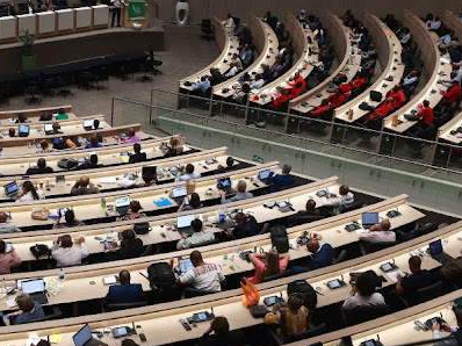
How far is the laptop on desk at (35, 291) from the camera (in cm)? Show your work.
Opposite edges: (20, 290), (46, 290)
Physical size: about 28.4 cm
Apparent size = 46 - 20 = 26 px
Focal length: about 670 px
Depth = focal length * physical size / apparent size = 670 * 28.4 / 26 = 731.8 cm
